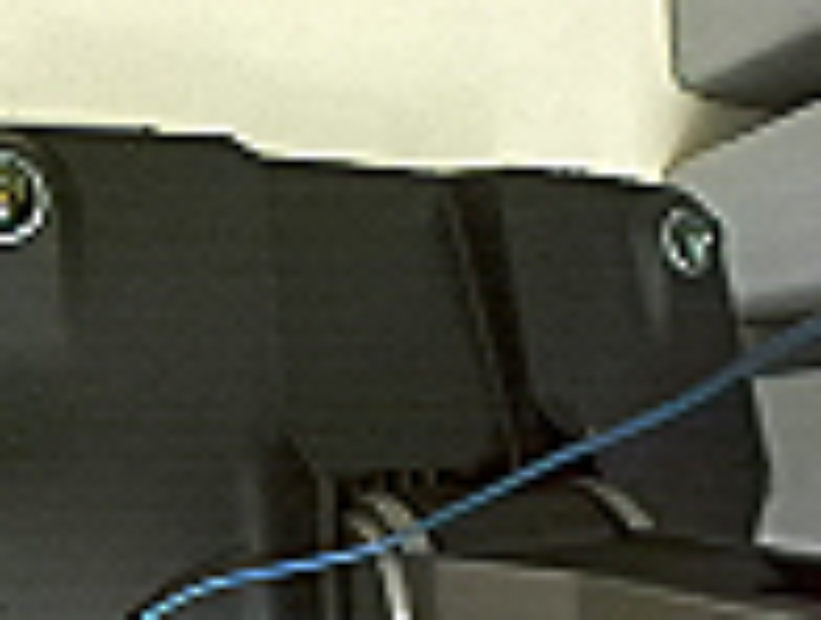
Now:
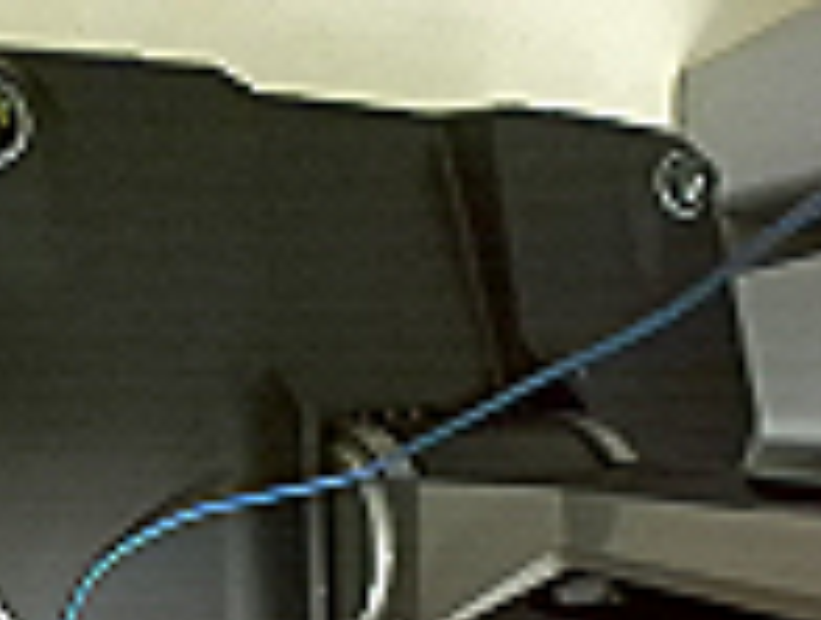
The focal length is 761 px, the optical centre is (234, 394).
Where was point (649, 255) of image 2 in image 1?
[658, 313]
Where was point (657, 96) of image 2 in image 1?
[661, 141]
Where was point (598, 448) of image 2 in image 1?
[615, 516]
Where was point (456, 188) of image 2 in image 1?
[465, 247]
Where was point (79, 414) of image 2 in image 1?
[95, 486]
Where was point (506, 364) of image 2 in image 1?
[516, 420]
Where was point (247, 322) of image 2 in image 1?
[260, 390]
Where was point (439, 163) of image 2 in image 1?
[447, 221]
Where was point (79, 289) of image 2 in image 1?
[95, 360]
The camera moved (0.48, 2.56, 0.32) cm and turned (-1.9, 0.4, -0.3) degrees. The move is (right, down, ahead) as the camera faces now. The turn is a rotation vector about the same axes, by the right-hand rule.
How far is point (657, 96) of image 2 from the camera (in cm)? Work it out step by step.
In image 1: (661, 141)
Lens distortion: small
Without the rotation = (661, 141) rotated by (1.9, -0.4, 0.3) degrees = (660, 116)
Shift in y = 116 - 96 = 20 px
Pixels from centre = 116 - 394 = -278 px
Depth = (focal length * move down - pixels from centre * move ahead) / shift = (761 * 2.56 - (-278) * 0.32) / 20 = (1948.16 - (-88.96)) / 20 = 2037.12 / 20 = 101.9 cm
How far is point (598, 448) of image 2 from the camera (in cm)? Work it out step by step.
In image 1: (615, 516)
Lens distortion: small
Without the rotation = (615, 516) rotated by (1.9, -0.4, 0.3) degrees = (606, 492)
Shift in y = 492 - 448 = 44 px
Pixels from centre = 492 - 394 = 98 px
Depth = (focal length * move down - pixels from centre * move ahead) / shift = (761 * 2.56 - 98 * 0.32) / 44 = (1948.16 - 31.36) / 44 = 1916.8 / 44 = 43.6 cm
